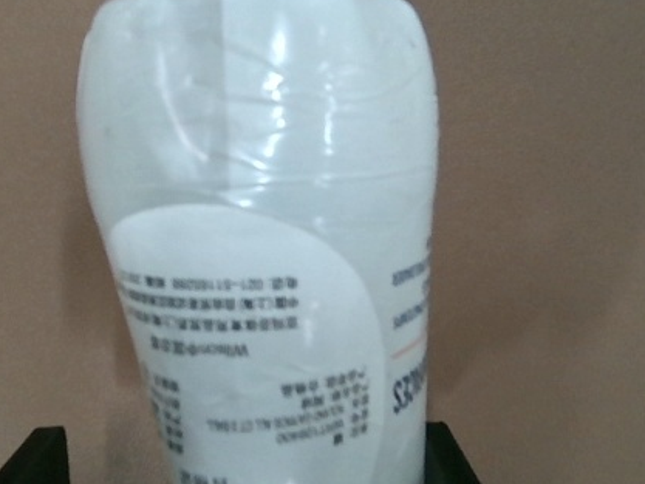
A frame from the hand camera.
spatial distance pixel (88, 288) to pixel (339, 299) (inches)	3.9
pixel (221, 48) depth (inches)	3.7
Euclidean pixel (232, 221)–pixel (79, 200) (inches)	3.5
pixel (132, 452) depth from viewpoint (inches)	7.2
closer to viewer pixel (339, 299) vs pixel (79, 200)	pixel (339, 299)
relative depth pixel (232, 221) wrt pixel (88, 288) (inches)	-3.0
